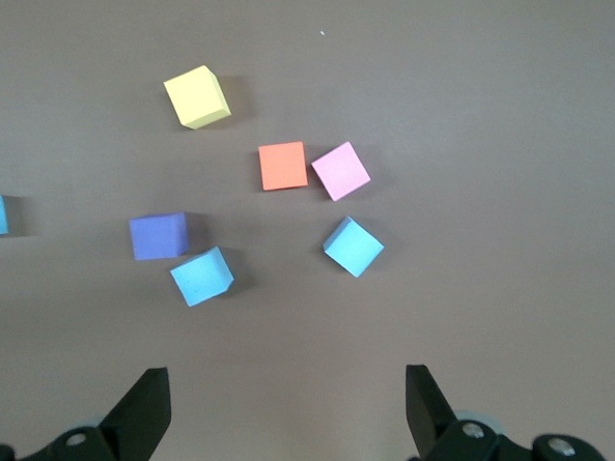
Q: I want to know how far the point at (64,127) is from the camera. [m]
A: 0.604 meters, roughly.
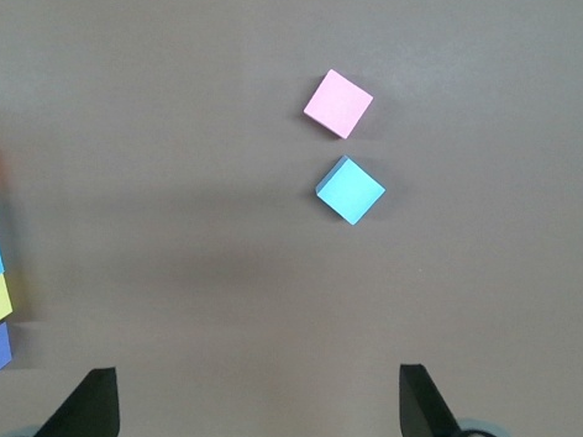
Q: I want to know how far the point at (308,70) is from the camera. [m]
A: 0.611 meters, roughly.
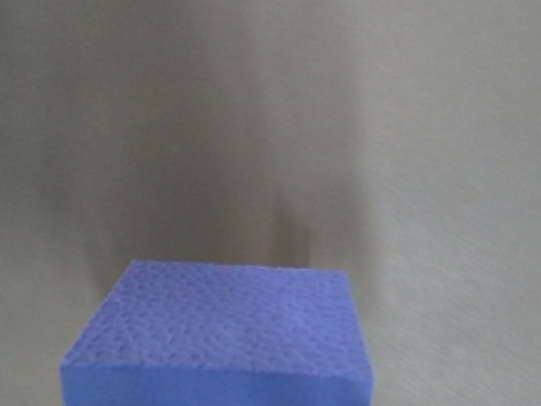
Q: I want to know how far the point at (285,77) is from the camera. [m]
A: 0.191 meters, roughly.
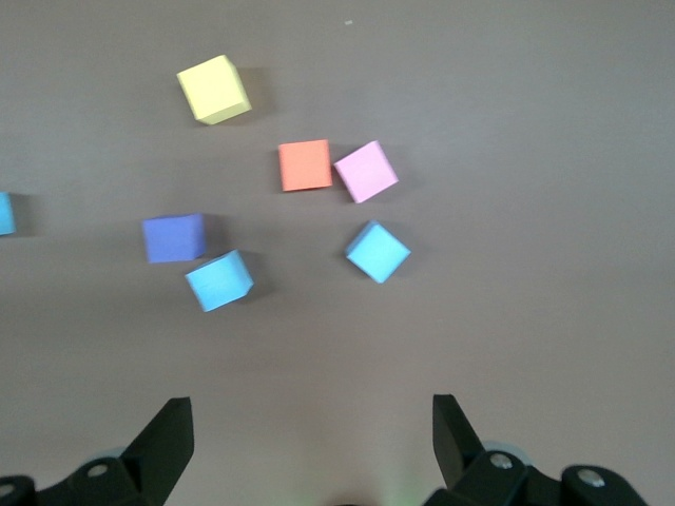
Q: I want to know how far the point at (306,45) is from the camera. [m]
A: 0.555 meters, roughly.
